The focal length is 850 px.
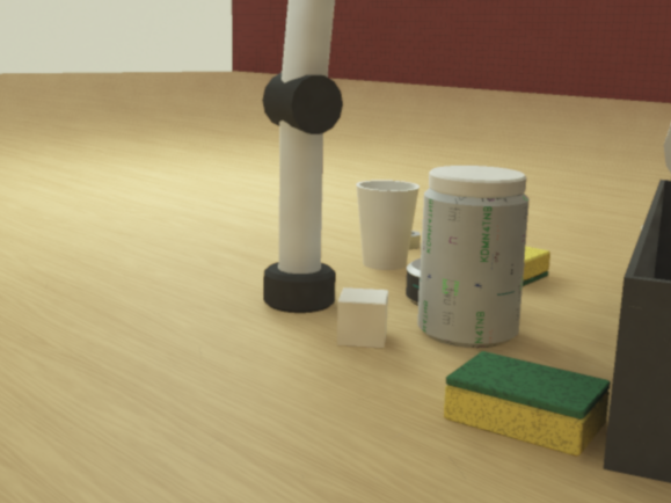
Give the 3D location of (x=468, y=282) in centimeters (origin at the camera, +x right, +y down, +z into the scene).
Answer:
(10.8, 2.5, 68.5)

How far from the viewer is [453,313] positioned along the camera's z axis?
69.5cm

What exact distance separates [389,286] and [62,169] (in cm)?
89.7

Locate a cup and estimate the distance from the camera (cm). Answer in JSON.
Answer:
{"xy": [386, 221], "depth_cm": 91.4}

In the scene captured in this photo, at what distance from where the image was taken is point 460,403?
559mm

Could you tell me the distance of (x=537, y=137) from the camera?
2.290m

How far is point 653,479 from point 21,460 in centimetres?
37.2

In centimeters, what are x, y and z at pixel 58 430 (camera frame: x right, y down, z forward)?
(-17.6, 11.4, 54.3)

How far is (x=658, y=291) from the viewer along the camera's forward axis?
1.550 feet

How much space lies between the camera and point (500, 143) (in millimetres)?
2136

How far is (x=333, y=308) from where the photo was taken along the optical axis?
31.37 inches

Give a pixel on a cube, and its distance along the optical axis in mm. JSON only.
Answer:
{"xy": [362, 318], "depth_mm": 693}

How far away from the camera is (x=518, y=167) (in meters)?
1.727

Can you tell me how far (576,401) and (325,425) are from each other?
0.529ft

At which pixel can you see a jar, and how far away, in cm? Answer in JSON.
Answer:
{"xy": [473, 255], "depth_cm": 67.9}

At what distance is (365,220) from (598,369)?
13.33 inches

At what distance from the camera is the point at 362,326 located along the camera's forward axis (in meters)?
0.694

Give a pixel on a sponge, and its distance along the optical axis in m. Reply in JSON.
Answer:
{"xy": [527, 401], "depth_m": 0.531}
